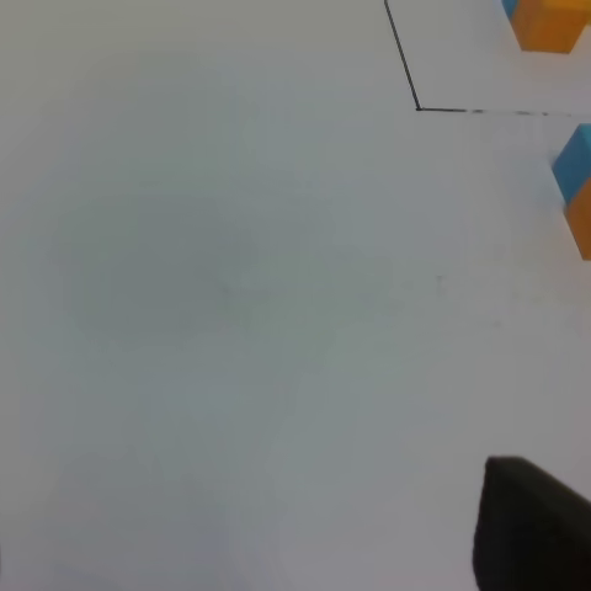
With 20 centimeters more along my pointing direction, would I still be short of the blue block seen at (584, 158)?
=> Yes
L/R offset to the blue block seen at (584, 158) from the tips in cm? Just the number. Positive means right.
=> +23
